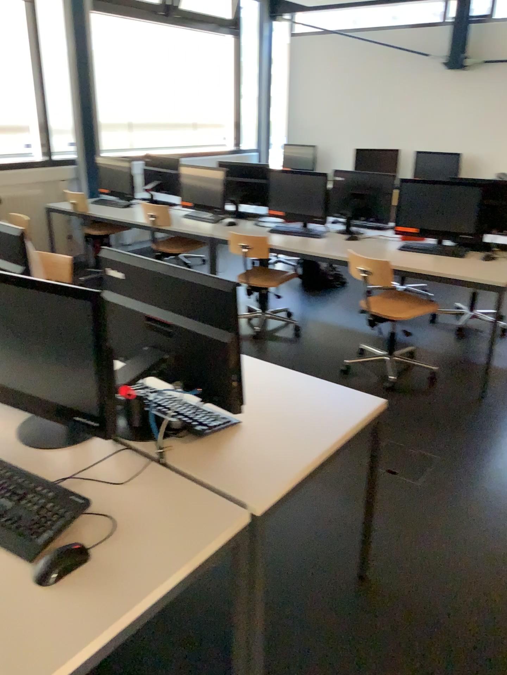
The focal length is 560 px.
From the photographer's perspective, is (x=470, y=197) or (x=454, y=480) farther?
(x=470, y=197)

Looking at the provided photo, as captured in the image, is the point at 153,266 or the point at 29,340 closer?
the point at 29,340

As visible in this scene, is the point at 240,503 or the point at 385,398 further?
the point at 385,398

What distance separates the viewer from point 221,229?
450cm

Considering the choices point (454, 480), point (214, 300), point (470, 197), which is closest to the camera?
point (214, 300)

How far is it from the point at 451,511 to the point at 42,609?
189cm

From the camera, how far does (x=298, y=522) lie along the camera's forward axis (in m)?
2.33

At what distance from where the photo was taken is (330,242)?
4078mm

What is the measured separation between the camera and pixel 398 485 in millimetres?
2607

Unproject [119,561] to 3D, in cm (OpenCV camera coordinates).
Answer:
(-27, 47, 115)

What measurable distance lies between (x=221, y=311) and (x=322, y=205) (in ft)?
10.9

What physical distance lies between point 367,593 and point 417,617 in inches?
7.1

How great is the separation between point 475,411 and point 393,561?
4.60ft

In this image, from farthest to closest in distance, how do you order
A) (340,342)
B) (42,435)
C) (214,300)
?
(340,342) → (42,435) → (214,300)

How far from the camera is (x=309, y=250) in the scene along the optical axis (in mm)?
4086

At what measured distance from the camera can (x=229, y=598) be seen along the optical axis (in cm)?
195

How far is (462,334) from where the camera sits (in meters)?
4.10

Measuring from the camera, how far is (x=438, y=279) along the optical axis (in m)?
3.53

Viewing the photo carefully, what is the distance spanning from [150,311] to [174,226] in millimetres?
3095

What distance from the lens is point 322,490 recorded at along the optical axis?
2.56 metres

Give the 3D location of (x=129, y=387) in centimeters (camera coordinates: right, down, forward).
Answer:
(-34, 16, 157)

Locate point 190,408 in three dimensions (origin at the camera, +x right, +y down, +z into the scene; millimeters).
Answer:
(-180, 227, 1623)

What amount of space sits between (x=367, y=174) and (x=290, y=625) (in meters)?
3.59
